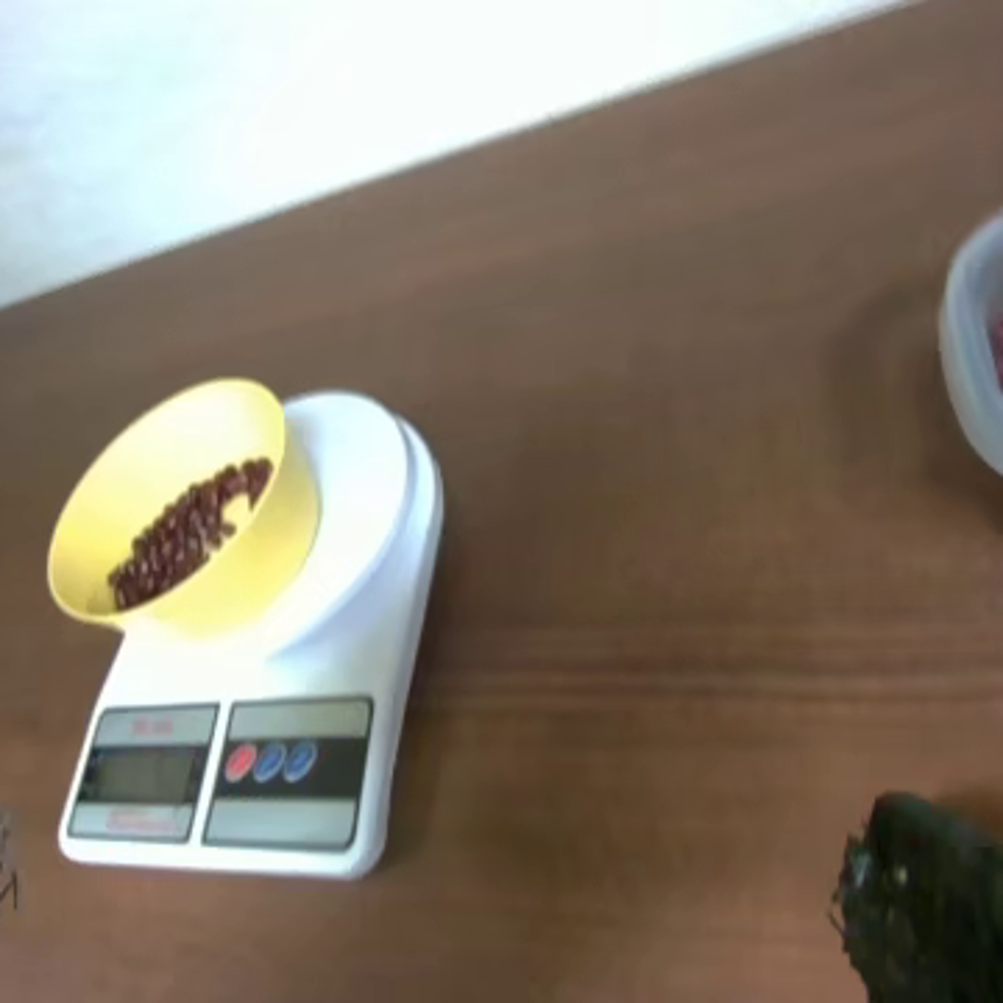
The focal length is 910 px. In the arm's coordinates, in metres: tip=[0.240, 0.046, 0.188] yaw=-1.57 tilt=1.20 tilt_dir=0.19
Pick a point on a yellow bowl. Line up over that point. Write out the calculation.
Yellow bowl: pixel (213, 427)
Spot straight below the gripper: below the picture
Offset right in the picture ≈ -0.175 m
Offset up in the picture ≈ 0.262 m
Picture right, in the arm's axes = (cos(yaw), sin(yaw)) = (cos(-1.57), sin(-1.57)) = (0.001, -1.000)
Picture up, in the arm's axes = (-sin(yaw), cos(yaw)) = (1.000, 0.001)
Move = offset right * picture right + offset up * picture up = -0.175 * (0.001, -1.000) + 0.262 * (1.000, 0.001) = (0.262, 0.175) m
New position = tip + move = (0.240, 0.046) + (0.262, 0.175) = (0.502, 0.221) m
Distance to move = sqrt(0.262^2 + 0.175^2) = 0.315 m
Lined up before the move (within 0.02 m)? 0.315 >= 0.02, so no
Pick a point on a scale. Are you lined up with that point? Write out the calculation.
Scale: pixel (246, 728)
Spot straight below the gripper: below the picture
Offset right in the picture ≈ -0.168 m
Offset up in the picture ≈ 0.133 m
Picture right, in the arm's axes = (cos(yaw), sin(yaw)) = (cos(-1.57), sin(-1.57)) = (0.001, -1.000)
Picture up, in the arm's axes = (-sin(yaw), cos(yaw)) = (1.000, 0.001)
Move = offset right * picture right + offset up * picture up = -0.168 * (0.001, -1.000) + 0.133 * (1.000, 0.001) = (0.133, 0.168) m
New position = tip + move = (0.240, 0.046) + (0.133, 0.168) = (0.373, 0.214) m
Distance to move = sqrt(0.133^2 + 0.168^2) = 0.214 m
Lined up (within 0.02 m)? 0.214 >= 0.02, so no
